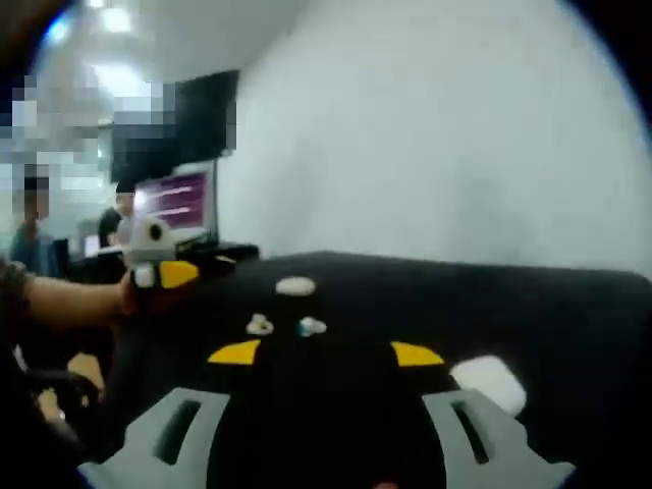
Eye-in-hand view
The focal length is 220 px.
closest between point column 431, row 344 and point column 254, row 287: Point column 431, row 344
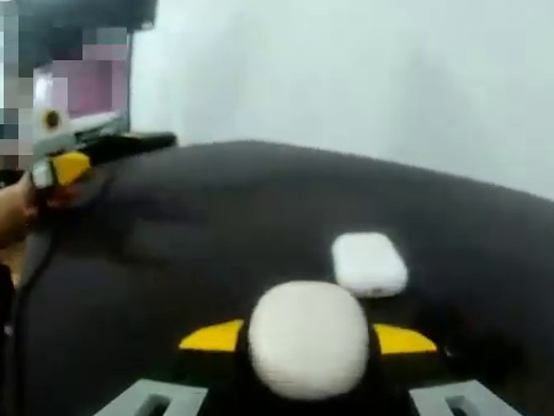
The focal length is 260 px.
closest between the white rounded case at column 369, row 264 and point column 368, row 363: Point column 368, row 363
